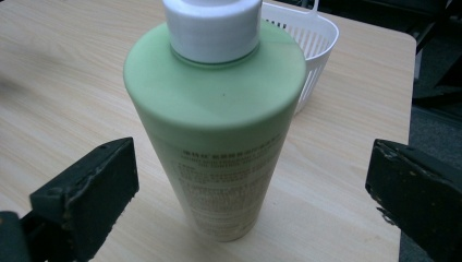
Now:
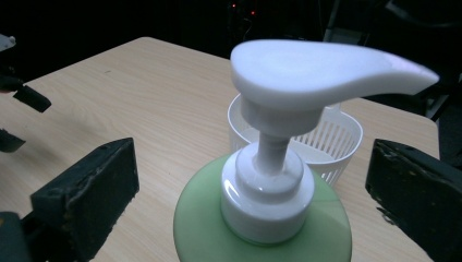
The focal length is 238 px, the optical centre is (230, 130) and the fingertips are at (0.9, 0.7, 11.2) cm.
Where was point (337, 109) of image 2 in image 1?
[314, 14]
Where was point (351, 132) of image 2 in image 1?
[326, 36]
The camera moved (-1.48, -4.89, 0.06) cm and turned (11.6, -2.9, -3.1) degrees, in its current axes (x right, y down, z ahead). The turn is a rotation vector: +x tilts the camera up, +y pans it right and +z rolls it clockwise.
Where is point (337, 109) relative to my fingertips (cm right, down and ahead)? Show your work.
Match in image 1: (314, 14)
Lens distortion: small
Without the rotation = (314, 14) rotated by (-11.6, 2.9, 3.1) degrees = (326, 72)
Parallax in y = 72 - 109 = -37 px
Pixels from centre = 72 - 130 = -58 px
Depth = (focal length * move down - pixels from centre * move ahead) / parallax = (238 * (-4.89) - (-58) * 0.06) / (-37) = (-1163.82 - (-3.48)) / (-37) = -1160.34 / (-37) = 31.4 cm
Right of the camera = (x - centre x) * depth / focal length = (337 - 230) * 31.4 / 238 = 14.1 cm
Down from the camera = (y - centre y) * depth / focal length = (109 - 130) * 31.4 / 238 = -2.8 cm
From the fingertips = (right, down, depth) - fingertips = (14.1, -2.8, 31.4) - (0.9, 0.7, 11.2) = (13.2, -3.5, 20.2) cm
Is that point where the fingertips would close? no
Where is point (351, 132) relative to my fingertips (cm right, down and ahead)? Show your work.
Match in image 1: (326, 36)
Lens distortion: small
Without the rotation = (326, 36) rotated by (-11.6, 2.9, 3.1) degrees = (338, 92)
Parallax in y = 92 - 132 = -40 px
Pixels from centre = 92 - 130 = -38 px
Depth = (focal length * move down - pixels from centre * move ahead) / parallax = (238 * (-4.89) - (-38) * 0.06) / (-40) = (-1163.82 - (-2.28)) / (-40) = -1161.54 / (-40) = 29.0 cm
Right of the camera = (x - centre x) * depth / focal length = (351 - 230) * 29.0 / 238 = 14.7 cm
Down from the camera = (y - centre y) * depth / focal length = (132 - 130) * 29.0 / 238 = 0.2 cm
From the fingertips = (right, down, depth) - fingertips = (14.7, 0.2, 29.0) - (0.9, 0.7, 11.2) = (13.8, -0.5, 17.8) cm
Is that point where the fingertips would close? no
